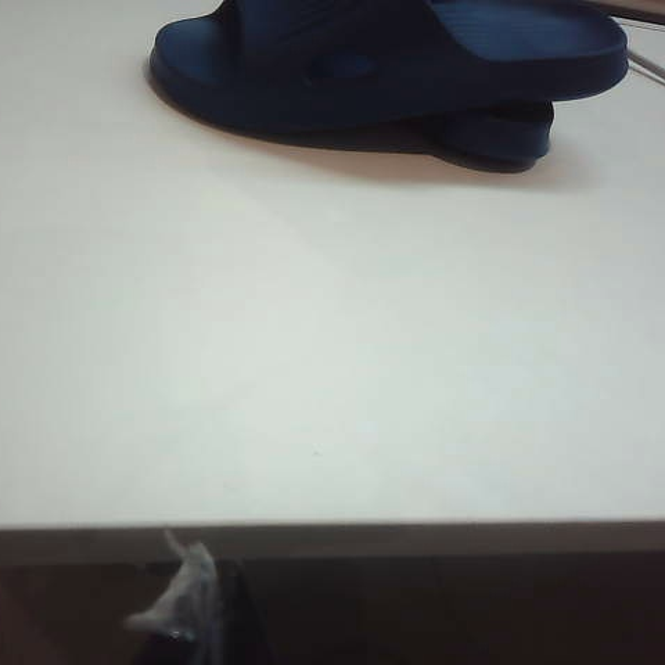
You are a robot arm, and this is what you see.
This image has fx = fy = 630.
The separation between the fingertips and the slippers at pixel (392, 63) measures 314 mm.
